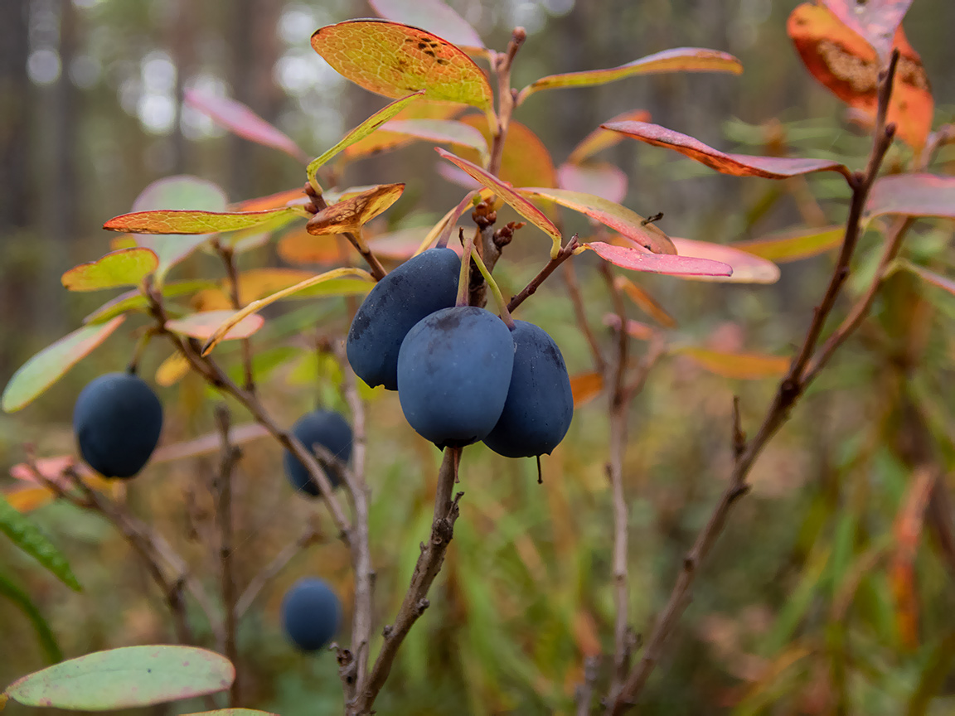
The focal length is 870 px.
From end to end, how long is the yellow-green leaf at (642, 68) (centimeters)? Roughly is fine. 2 centimeters
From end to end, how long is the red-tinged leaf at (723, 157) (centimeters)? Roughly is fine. 2 centimeters
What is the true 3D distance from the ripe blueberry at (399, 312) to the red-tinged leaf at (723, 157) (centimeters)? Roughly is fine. 3 centimeters
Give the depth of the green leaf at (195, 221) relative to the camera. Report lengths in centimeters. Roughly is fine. 6 centimeters
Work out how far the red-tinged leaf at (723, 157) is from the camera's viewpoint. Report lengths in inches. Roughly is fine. 3 inches
